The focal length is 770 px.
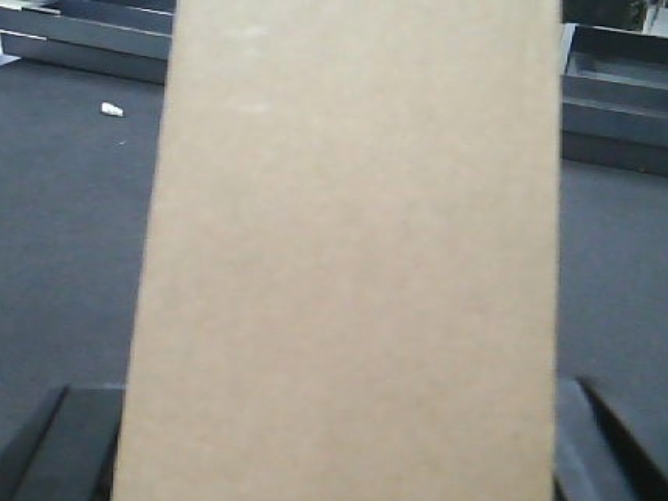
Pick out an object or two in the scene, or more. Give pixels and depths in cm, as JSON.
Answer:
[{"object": "box", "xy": [351, 266], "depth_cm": 8.5}]

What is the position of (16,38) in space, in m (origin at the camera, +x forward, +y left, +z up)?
(1.278, 0.537, 0.360)

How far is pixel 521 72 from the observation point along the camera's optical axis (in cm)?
8.7

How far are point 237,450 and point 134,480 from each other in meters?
0.011

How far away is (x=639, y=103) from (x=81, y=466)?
122.7cm

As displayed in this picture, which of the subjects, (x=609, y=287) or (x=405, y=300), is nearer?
(x=405, y=300)

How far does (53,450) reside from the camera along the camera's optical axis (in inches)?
3.60

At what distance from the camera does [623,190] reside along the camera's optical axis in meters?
1.004

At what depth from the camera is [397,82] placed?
0.286ft

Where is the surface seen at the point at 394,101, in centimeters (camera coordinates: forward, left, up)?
(8.7, -0.7, 1.7)

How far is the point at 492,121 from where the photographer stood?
0.087m

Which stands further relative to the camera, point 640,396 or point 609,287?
point 609,287

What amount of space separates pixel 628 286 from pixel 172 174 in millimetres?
779

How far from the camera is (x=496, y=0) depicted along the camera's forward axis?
8.8cm

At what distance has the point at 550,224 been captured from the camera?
0.087 m

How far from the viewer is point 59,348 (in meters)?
0.622

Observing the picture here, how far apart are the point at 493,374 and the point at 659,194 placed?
39.40 inches
